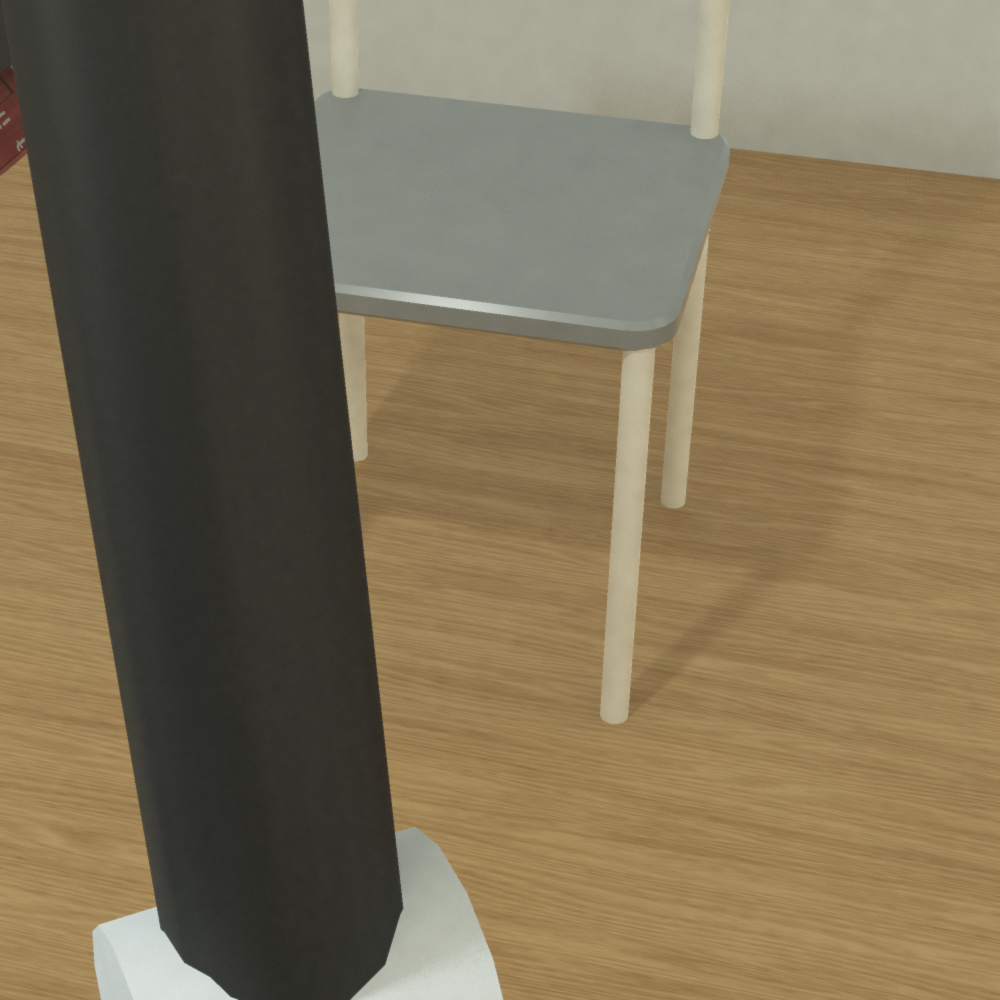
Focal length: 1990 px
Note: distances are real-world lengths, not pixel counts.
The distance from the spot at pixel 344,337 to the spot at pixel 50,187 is 175.6 cm.
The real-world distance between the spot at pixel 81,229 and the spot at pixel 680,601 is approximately 167.9 cm.
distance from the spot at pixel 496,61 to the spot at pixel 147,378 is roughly 264.2 cm
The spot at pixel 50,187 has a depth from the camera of 49.8 cm.
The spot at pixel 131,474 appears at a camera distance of 52.1 cm.
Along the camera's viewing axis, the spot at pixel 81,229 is 49.6 cm out.
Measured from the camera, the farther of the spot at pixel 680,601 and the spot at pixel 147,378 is the spot at pixel 680,601.
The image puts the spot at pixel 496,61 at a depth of 306.7 cm.
